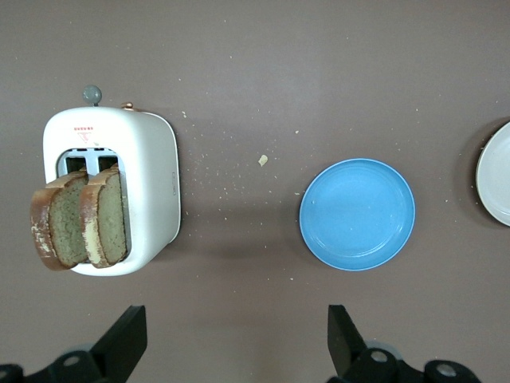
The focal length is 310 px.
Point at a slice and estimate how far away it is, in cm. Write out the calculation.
Pixel: (56, 223)
Edges: (58, 270), (59, 177)
Apparent size = sqrt((59 - 58)^2 + (270 - 177)^2) = 93 px
Actual size ≈ 10.5 cm
Depth = focal length * actual size / apparent size = 310 * 10.5 / 93 = 35.0 cm
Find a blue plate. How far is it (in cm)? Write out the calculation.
Pixel: (356, 213)
Edges: (300, 214), (414, 214)
Apparent size = 414 - 300 = 114 px
Actual size ≈ 19.6 cm
Depth = focal length * actual size / apparent size = 310 * 19.6 / 114 = 53.3 cm
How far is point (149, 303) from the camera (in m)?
0.589
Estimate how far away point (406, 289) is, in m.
0.574
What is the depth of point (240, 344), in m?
0.601
